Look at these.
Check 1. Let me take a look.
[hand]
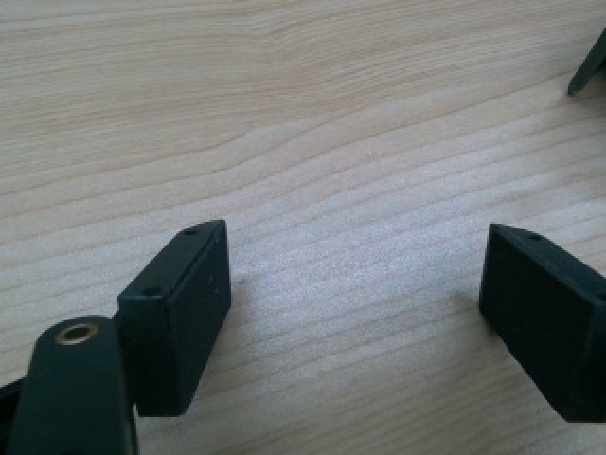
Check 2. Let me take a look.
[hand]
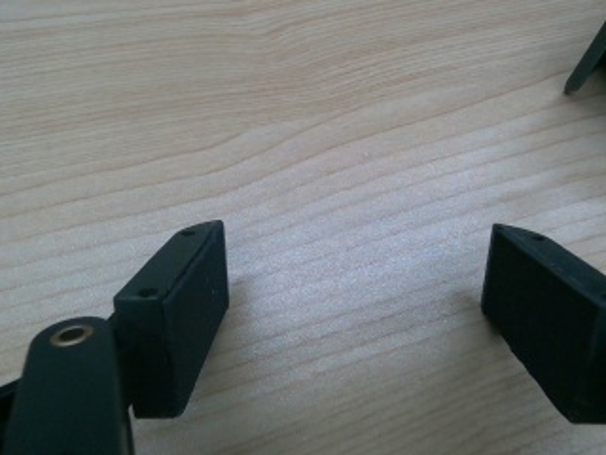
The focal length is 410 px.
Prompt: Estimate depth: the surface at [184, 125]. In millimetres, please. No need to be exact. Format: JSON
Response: {"result_mm": 139}

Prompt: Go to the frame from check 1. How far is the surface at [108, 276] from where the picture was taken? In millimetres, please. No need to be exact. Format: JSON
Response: {"result_mm": 115}

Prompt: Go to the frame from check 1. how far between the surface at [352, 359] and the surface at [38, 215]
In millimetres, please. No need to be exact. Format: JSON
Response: {"result_mm": 100}

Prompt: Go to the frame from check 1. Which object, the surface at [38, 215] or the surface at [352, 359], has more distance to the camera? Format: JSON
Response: {"result": "surface at [38, 215]"}

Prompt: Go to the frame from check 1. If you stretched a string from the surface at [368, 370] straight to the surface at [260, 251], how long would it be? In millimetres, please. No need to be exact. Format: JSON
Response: {"result_mm": 43}

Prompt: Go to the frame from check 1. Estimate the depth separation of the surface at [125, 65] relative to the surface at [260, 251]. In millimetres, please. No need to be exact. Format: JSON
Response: {"result_mm": 37}

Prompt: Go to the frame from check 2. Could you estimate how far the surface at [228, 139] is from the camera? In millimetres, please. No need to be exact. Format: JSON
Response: {"result_mm": 137}

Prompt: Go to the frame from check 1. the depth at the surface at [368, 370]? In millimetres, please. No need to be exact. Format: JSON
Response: {"result_mm": 102}

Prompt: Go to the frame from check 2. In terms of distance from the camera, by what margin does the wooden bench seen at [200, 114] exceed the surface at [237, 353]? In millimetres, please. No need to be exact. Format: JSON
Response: {"result_mm": 37}

